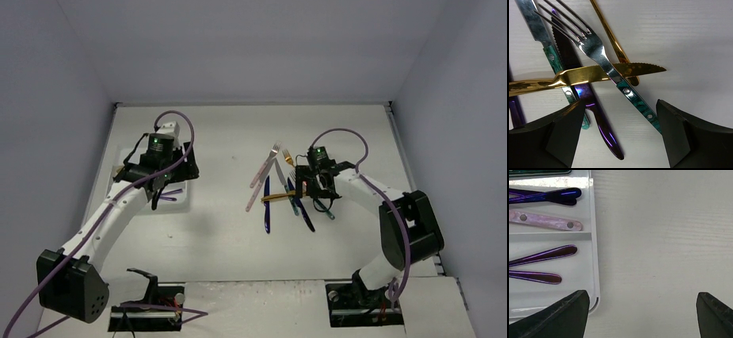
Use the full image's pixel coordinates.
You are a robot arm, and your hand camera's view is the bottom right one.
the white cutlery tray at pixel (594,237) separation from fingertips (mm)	149
